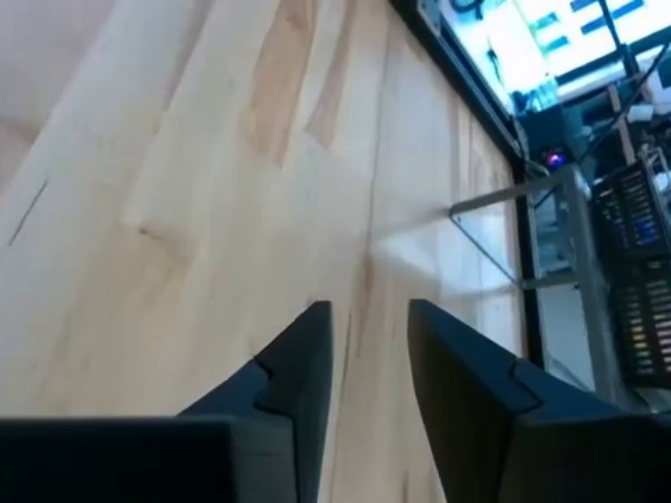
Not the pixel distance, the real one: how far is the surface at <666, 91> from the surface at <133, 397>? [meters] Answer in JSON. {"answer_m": 4.398}
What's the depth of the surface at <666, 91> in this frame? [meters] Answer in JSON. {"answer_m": 3.468}
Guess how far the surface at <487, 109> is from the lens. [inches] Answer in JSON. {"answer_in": 26.3}
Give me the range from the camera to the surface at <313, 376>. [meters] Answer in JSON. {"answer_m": 0.071}
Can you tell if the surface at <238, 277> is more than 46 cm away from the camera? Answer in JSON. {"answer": false}
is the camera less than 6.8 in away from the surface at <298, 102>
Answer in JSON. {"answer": false}
